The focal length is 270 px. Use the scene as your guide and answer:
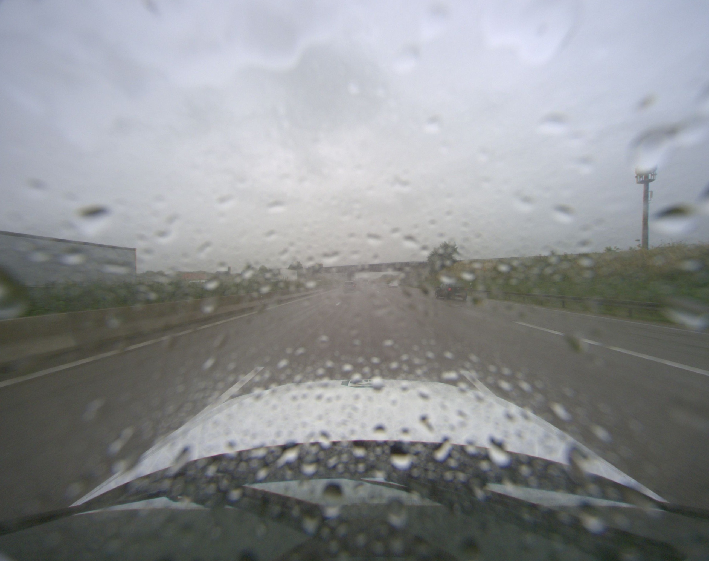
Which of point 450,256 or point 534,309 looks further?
point 450,256

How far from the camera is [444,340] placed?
6.59 meters

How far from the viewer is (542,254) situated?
2991 centimetres

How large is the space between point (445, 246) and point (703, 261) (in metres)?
56.1

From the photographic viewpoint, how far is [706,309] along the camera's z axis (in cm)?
918

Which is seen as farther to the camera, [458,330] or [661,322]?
[661,322]

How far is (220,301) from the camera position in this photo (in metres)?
12.5

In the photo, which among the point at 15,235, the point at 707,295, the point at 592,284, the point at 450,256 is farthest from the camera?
the point at 450,256

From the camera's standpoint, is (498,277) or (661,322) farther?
(498,277)

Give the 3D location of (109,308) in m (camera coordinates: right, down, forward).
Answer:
(-7.15, 0.83, 7.60)

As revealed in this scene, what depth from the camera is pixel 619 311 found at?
43.5 feet

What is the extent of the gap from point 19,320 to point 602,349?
12073 millimetres

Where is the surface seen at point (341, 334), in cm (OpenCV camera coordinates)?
(-51, 156, 755)

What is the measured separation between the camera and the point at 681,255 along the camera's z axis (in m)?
14.8

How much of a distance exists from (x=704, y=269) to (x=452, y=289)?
477 inches

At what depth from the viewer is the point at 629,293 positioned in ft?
49.2

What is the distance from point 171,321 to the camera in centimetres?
911

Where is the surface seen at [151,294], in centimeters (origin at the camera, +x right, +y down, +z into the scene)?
(-716, 52, 913)

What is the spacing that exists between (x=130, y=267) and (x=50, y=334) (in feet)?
62.8

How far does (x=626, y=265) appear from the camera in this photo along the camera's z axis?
1766 cm

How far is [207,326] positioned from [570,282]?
24488mm

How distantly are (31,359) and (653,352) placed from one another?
1268 cm

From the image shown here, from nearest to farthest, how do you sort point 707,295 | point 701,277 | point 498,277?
point 707,295 → point 701,277 → point 498,277
